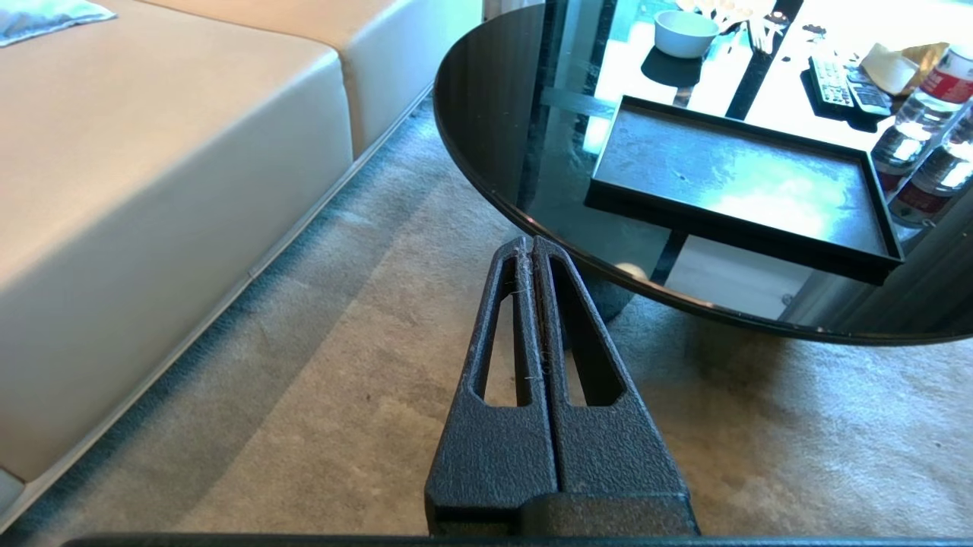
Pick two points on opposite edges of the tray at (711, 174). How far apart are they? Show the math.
True size ≈ 35.9 cm
Endpoints: (604, 145), (890, 223)
Size in the image = sqrt((890 - 604)^2 + (223 - 145)^2) = 296 px
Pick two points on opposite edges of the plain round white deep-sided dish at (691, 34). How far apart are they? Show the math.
True size ≈ 10.9 cm
Endpoints: (654, 34), (717, 34)
Size in the image = 717 - 654 = 63 px
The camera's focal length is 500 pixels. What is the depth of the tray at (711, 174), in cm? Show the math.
Distance = focal length * true size / size in the image = 500 * 35.9 / 296 = 60.6 cm
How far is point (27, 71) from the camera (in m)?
0.745
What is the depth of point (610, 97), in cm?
79.7
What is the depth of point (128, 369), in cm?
67.3
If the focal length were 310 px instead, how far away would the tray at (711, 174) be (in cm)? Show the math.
Distance = focal length * true size / size in the image = 310 * 35.9 / 296 = 37.6 cm
